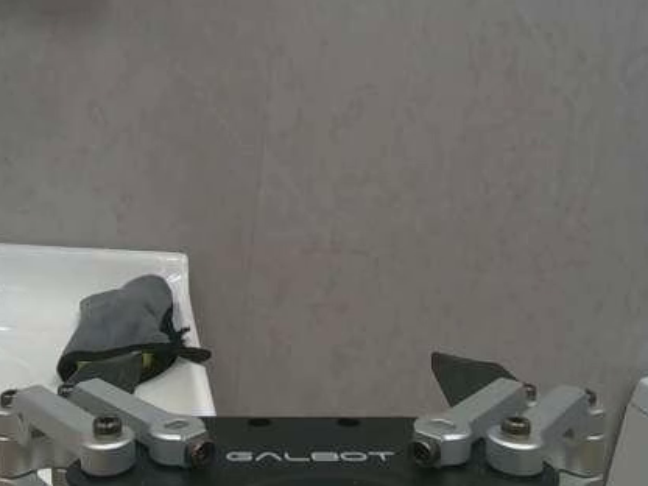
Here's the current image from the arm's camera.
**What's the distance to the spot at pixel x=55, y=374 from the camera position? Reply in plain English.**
The spot at pixel x=55, y=374 sits about 54 cm away.

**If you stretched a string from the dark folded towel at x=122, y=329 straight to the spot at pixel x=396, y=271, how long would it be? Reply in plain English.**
Just about 40 cm.

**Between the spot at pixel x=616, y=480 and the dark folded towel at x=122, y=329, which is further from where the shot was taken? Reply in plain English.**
I think the spot at pixel x=616, y=480.

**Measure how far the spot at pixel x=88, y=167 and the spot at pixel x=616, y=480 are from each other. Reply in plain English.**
Around 89 cm, point to point.

